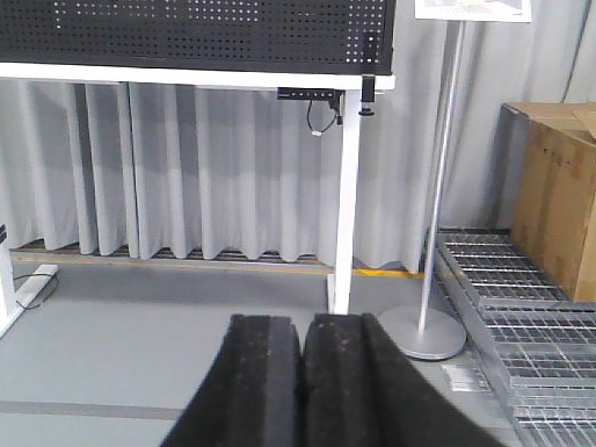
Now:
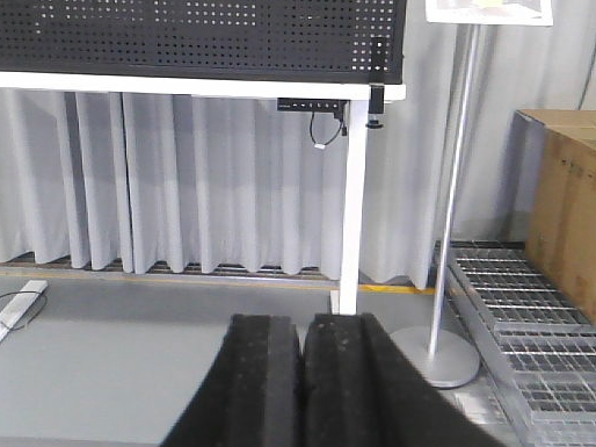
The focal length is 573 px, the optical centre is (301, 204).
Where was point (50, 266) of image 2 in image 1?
[60, 252]
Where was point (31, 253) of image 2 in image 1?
[42, 240]
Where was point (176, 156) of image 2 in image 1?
[181, 146]
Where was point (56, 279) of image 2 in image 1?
[66, 263]
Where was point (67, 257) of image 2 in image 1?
[76, 243]
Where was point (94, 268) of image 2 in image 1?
[102, 254]
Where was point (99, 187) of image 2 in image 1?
[107, 176]
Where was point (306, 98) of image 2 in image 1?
[304, 87]
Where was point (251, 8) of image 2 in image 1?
[253, 5]
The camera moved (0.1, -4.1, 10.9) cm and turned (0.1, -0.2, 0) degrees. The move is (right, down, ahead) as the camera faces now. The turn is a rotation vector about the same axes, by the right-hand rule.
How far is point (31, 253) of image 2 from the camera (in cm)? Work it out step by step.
Match in image 1: (42, 240)
Lens distortion: small
Without the rotation = (42, 240) rotated by (-0.1, 0.2, 0) degrees = (44, 241)
Shift in x = 44 - 31 = 13 px
Pixels from centre = 44 - 301 = -257 px
Depth = (focal length · move right - pixels from centre · move ahead) / shift = (573 · 0.1 - (-257) · 10.9) / 13 = (57.3 - (-2801.3)) / 13 = 2858.6 / 13 = 219.9 cm
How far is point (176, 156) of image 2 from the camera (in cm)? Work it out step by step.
Match in image 1: (181, 146)
Lens distortion: small
Without the rotation = (181, 146) rotated by (-0.1, 0.2, 0) degrees = (183, 147)
Shift in y = 147 - 156 = -9 px, too small to triangulate
Depth ≈ 197.6 cm
